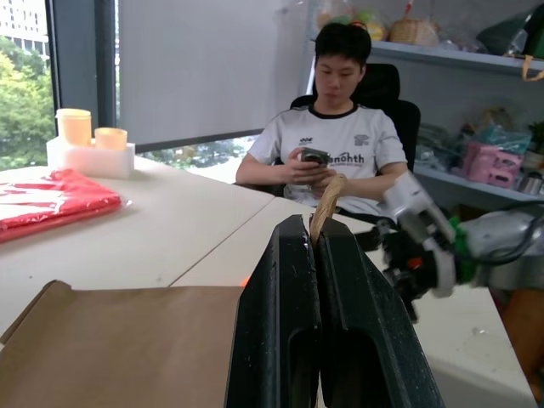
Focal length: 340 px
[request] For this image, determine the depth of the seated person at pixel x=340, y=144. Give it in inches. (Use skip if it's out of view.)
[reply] 43.0
